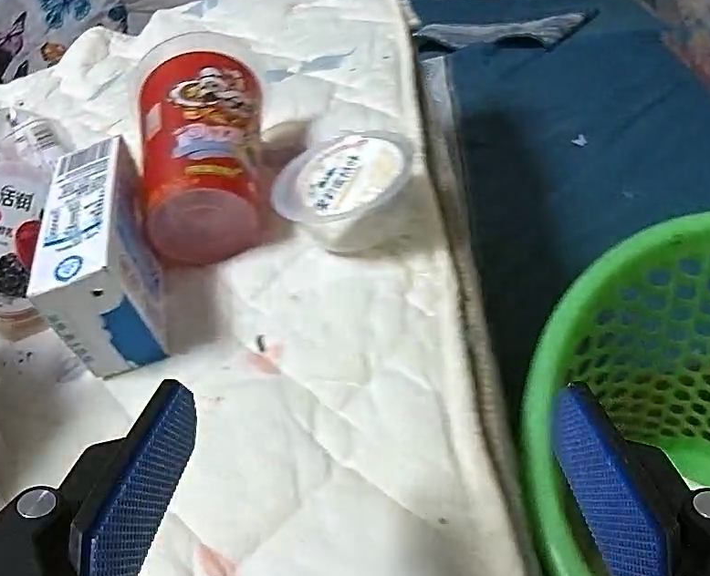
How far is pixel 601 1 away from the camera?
1107mm

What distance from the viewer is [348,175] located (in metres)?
0.27

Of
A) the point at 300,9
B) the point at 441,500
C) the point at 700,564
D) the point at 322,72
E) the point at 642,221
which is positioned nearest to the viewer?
the point at 700,564

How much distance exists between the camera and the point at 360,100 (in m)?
0.37

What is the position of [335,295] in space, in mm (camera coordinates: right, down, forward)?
(-9, 4, 256)

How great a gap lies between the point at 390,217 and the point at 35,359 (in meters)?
0.20

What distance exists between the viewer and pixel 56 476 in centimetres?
21.9

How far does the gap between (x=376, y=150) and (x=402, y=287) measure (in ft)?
0.23

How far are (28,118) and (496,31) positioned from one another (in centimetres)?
96.4

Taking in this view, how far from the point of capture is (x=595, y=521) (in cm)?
9.1

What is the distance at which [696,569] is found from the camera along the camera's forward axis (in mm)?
62

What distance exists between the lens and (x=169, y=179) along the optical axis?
25.1cm

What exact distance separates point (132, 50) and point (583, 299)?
1.736ft

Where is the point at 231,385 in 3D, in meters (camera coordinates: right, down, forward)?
(-0.053, 0.042, 0.235)

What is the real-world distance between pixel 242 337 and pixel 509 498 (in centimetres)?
13.6

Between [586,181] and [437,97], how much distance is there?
327 mm

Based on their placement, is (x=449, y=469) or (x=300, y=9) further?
(x=300, y=9)

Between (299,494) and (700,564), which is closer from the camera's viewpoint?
(700,564)

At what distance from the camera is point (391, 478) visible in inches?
7.64

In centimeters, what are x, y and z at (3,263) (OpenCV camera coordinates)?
(-19.2, -0.9, 26.3)

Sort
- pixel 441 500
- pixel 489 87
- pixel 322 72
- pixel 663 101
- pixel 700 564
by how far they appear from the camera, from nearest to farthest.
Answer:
pixel 700 564 → pixel 441 500 → pixel 322 72 → pixel 663 101 → pixel 489 87

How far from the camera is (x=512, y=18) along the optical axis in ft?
3.62

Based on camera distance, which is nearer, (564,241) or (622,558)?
(622,558)
